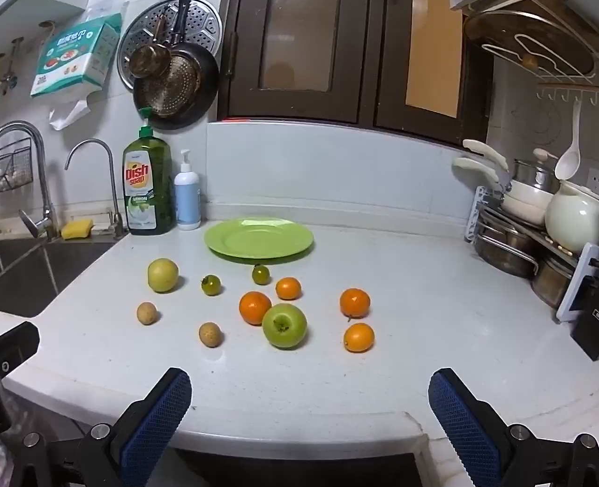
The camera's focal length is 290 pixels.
Compare the depth of the pot rack seen at (x=536, y=233) and the yellow pear seen at (x=162, y=275); which is closer to the camera? Answer in a sentence.
Answer: The yellow pear is closest.
Compare the depth of the green plate seen at (x=259, y=238) and the surface at (x=440, y=387); which is closer to the camera? Answer in a sentence.
Answer: The surface at (x=440, y=387) is closest.
Compare the depth of the surface at (x=125, y=146) and the green apple seen at (x=285, y=325); which is closer to the camera? Answer in a sentence.
Answer: The green apple seen at (x=285, y=325) is closest.
